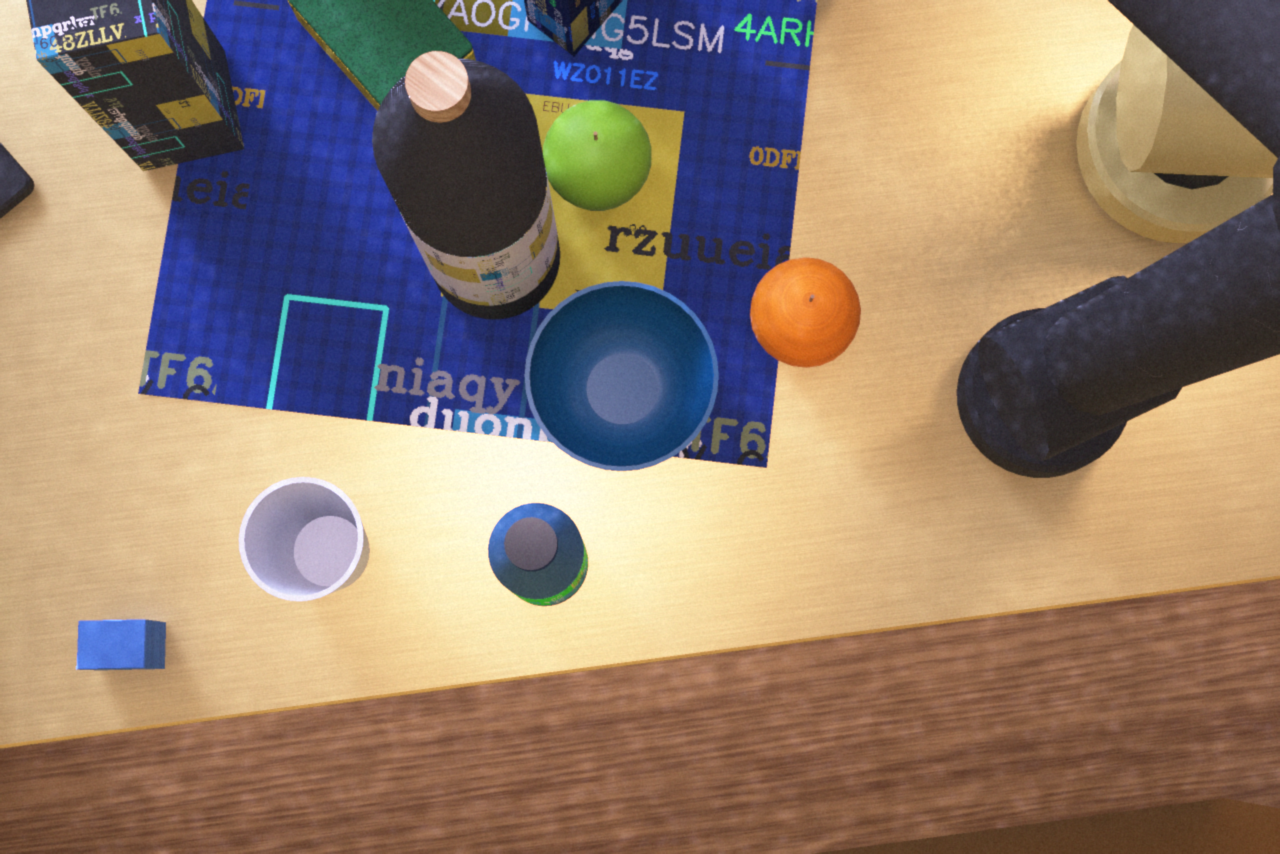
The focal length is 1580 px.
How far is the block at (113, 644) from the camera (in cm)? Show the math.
True span ≈ 5.3 cm
Endpoints: (78, 644), (165, 644)
Span in pixels = 165 - 78 = 87 px
Depth = focal length * true span / span in pixels = 1580 * 5.3 / 87 = 96.3 cm
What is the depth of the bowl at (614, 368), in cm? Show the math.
True span ≈ 12.2 cm
Endpoints: (554, 308), (689, 443)
Span in pixels = sqrt((689 - 554)^2 + (443 - 308)^2) = 191 px
Depth = focal length * true span / span in pixels = 1580 * 12.2 / 191 = 100.9 cm
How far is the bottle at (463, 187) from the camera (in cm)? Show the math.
True span ≈ 8.6 cm
Endpoints: (403, 218), (541, 149)
Span in pixels = sqrt((541 - 403)^2 + (218 - 149)^2) = 154 px
Depth = focal length * true span / span in pixels = 1580 * 8.6 / 154 = 88.2 cm
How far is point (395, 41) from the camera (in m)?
1.048
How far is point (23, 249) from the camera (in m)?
1.067
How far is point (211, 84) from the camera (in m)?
1.008
